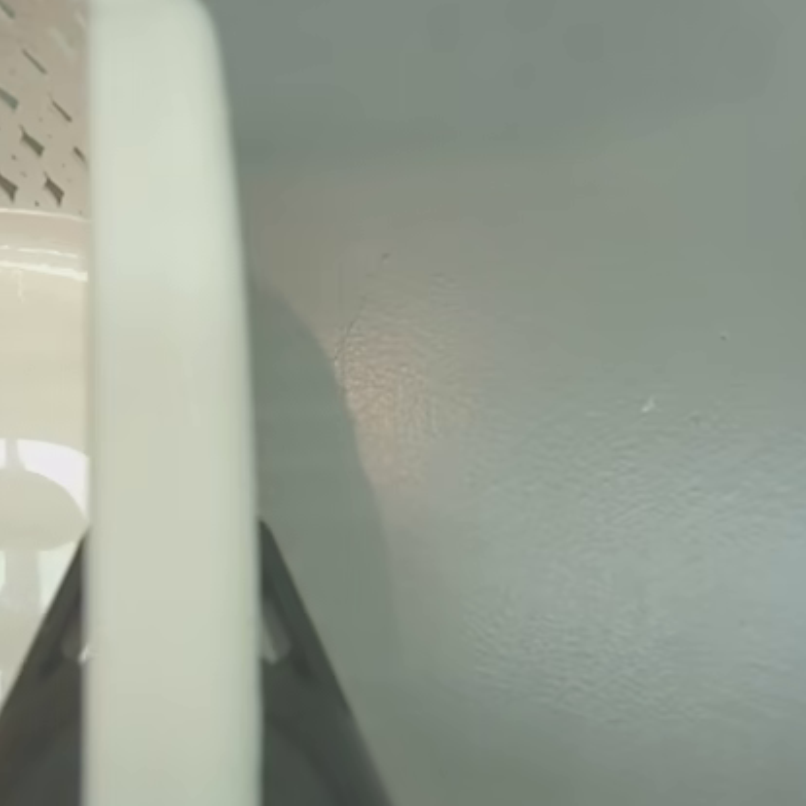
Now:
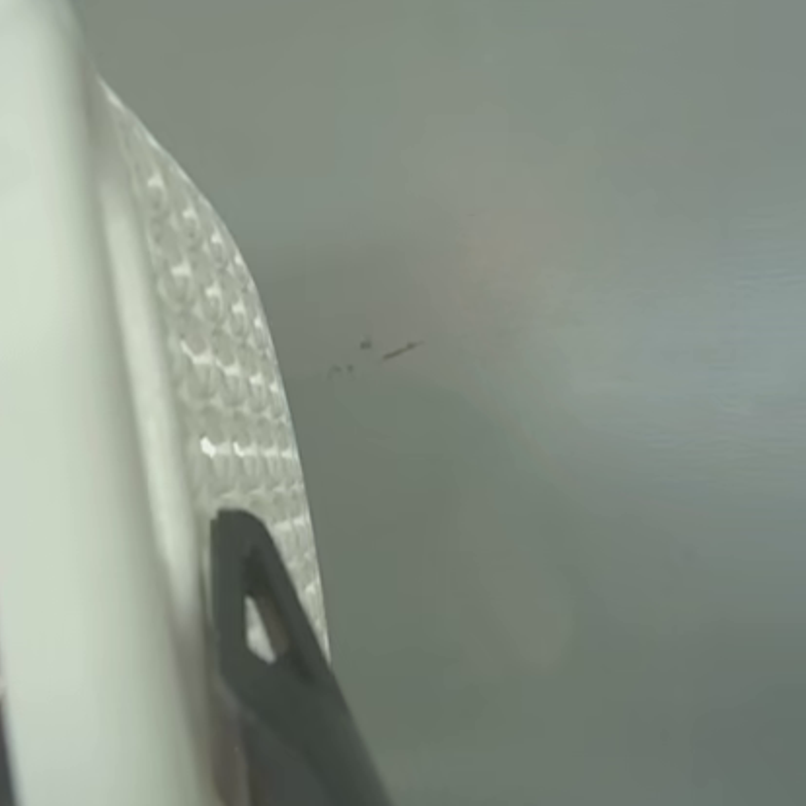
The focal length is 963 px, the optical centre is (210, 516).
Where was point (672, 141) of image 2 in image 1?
out of view
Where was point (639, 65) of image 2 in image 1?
[656, 759]
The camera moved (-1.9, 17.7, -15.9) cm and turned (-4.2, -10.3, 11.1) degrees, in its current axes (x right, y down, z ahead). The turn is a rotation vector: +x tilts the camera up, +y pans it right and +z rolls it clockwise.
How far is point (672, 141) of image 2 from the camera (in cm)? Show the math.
Same point in image 1: out of view, so can't triangulate
Depth by eye ≈ 34.0 cm
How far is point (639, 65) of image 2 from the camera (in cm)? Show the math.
Same point in image 1: (656, 759)
Lens distortion: small
Without the rotation = (656, 759) rotated by (4.2, 10.3, -11.1) degrees = (917, 592)
Disparity in y = 592 − 65 = 527 px
Pixels from centre = 592 − 516 = 76 px
Depth = (focal length × move down − pixels from centre × move ahead) / disparity = (963 × 17.7 − 76 × (-15.9)) / 527 = (17045.1 − (-1208.4)) / 527 = 18253.5 / 527 = 34.6 cm
